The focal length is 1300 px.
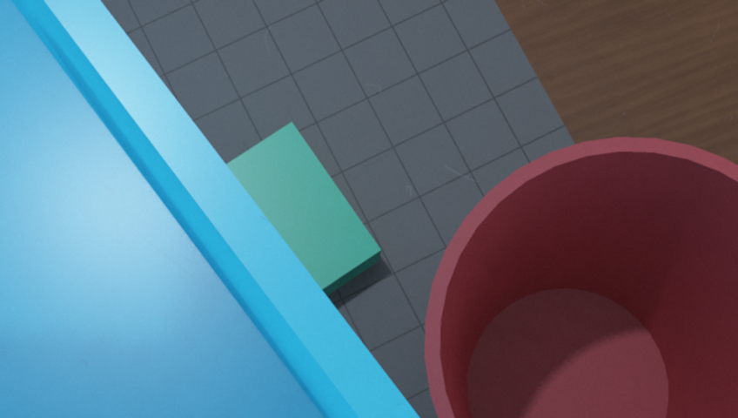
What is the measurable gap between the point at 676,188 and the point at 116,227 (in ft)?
0.50

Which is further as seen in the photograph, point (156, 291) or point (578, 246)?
point (156, 291)

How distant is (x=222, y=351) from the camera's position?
0.34 meters

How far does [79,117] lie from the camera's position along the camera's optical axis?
357 millimetres

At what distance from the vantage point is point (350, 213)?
0.34 meters

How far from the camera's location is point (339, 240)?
0.34m

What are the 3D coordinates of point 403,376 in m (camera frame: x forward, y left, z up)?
(0.345, -0.009, -0.044)

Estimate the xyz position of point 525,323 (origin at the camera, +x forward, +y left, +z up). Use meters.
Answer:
(0.344, -0.041, -0.030)

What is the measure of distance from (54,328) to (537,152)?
139 mm

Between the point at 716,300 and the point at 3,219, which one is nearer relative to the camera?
the point at 716,300

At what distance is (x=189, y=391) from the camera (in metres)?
0.34

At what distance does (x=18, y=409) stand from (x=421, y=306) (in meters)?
0.11

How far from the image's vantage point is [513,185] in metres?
0.26

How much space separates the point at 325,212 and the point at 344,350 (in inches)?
6.53

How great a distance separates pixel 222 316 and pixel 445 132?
79mm

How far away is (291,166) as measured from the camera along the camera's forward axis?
0.34 metres

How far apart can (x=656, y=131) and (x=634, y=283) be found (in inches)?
39.28

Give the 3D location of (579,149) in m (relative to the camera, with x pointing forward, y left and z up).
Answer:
(0.262, -0.042, 0.012)

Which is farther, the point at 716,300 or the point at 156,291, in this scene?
the point at 156,291

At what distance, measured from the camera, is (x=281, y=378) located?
34.1 cm

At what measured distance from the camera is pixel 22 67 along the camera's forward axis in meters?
0.36
